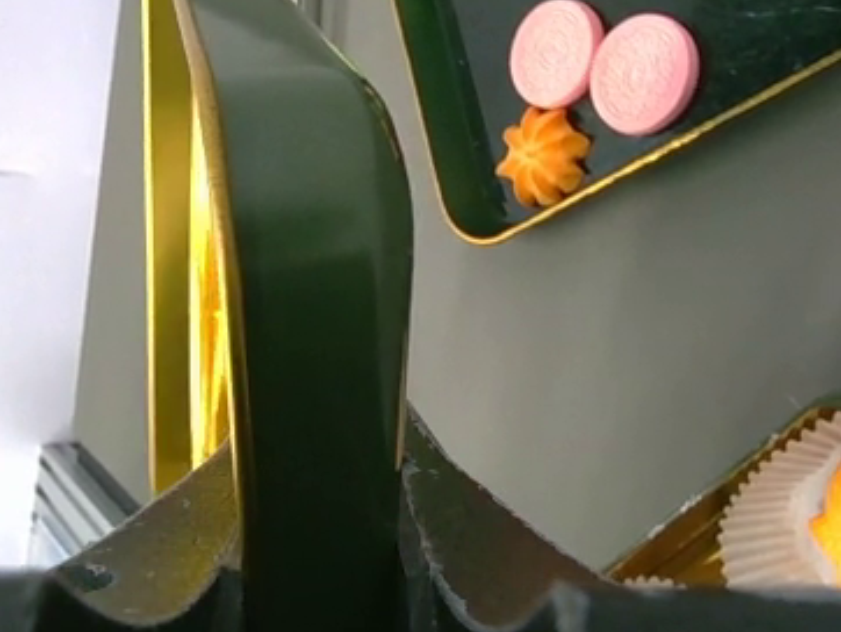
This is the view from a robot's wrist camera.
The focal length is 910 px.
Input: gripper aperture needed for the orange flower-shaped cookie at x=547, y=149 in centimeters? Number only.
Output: 3
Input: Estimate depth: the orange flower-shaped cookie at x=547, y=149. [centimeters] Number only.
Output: 37
